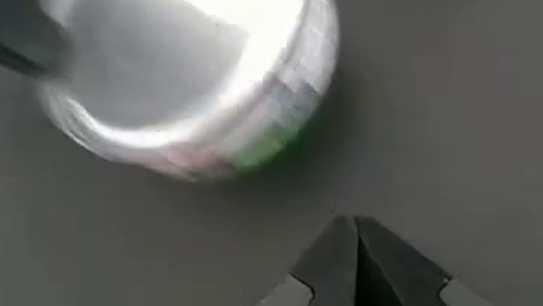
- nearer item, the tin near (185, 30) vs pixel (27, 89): tin near (185, 30)
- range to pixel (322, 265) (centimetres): 8
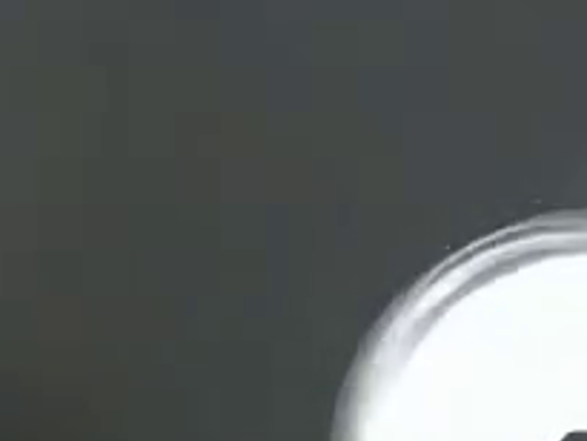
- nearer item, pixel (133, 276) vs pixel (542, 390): pixel (542, 390)
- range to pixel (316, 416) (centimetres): 23
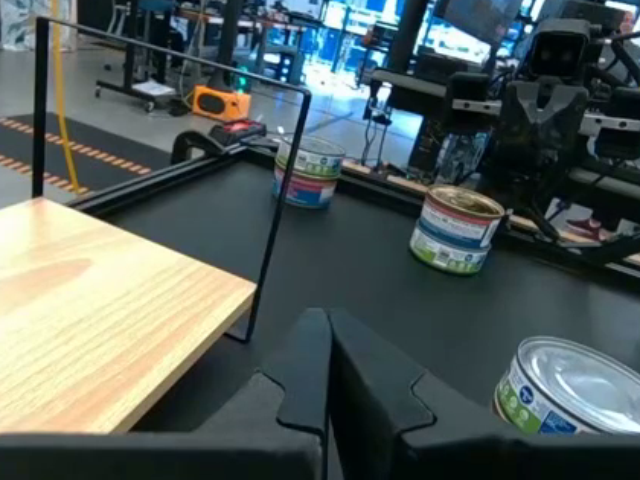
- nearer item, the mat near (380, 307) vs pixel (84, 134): mat near (380, 307)
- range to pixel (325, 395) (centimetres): 7
